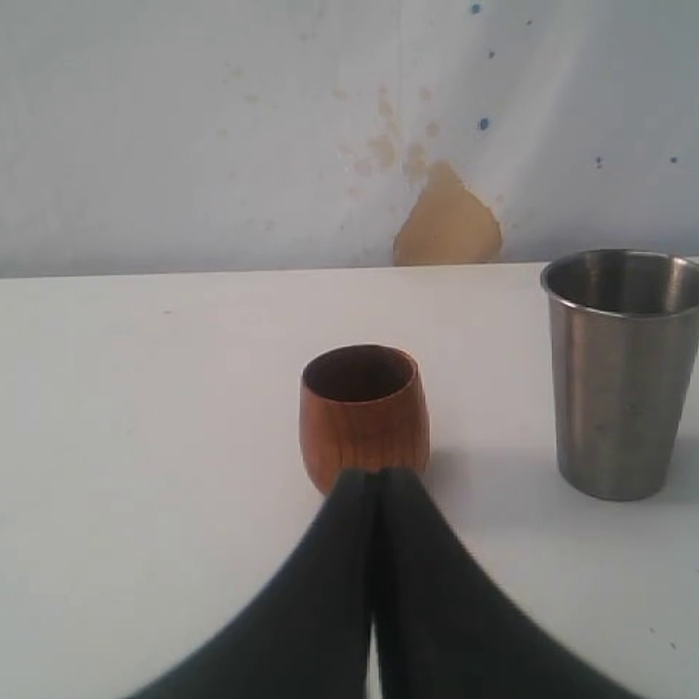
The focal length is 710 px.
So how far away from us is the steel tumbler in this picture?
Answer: 357 millimeters
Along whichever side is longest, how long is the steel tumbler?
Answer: 142 millimeters
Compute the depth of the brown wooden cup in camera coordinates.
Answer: 383 millimeters
